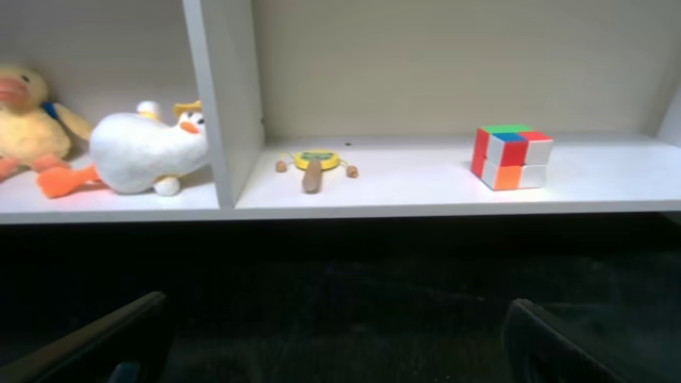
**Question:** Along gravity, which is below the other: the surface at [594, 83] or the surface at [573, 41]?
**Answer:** the surface at [594, 83]

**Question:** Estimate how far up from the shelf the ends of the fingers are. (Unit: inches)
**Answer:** 3.4 inches

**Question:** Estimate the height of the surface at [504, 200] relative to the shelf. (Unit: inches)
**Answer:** 0.0 inches

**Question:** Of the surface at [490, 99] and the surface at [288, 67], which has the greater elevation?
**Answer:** the surface at [288, 67]

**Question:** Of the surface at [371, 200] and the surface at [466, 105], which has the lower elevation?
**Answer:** the surface at [371, 200]

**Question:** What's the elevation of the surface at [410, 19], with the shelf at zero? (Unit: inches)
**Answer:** 5.6 inches

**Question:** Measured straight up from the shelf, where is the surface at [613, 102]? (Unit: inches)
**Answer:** 1.6 inches

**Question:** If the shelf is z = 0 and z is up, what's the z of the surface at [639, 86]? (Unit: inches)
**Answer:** 2.4 inches

